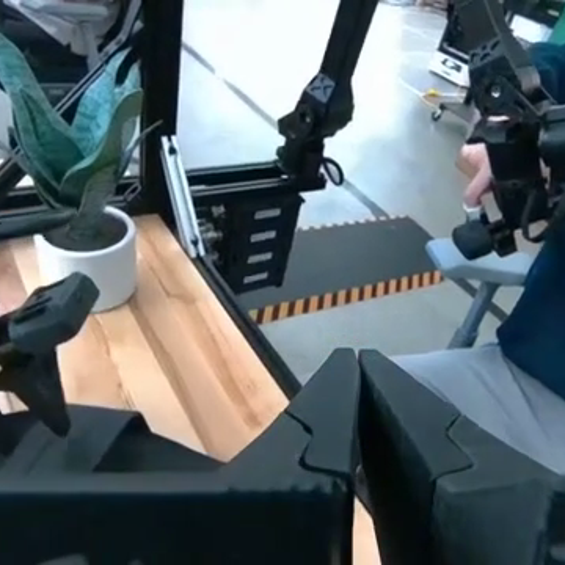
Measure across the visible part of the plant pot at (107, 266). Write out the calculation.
Real size ≈ 9.6 cm
Edges: (44, 283), (135, 248)
Apparent size = √((135 − 44)² + (283 − 248)²) = 97 px
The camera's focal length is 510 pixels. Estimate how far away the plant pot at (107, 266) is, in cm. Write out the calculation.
Depth = focal length × real size / apparent size = 510 × 9.6 / 97 = 50.5 cm
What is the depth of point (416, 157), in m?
3.264
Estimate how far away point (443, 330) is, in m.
2.035
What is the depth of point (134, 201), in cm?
67.1
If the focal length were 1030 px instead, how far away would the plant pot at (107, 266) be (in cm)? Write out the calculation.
Depth = focal length × real size / apparent size = 1030 × 9.6 / 97 = 101.9 cm
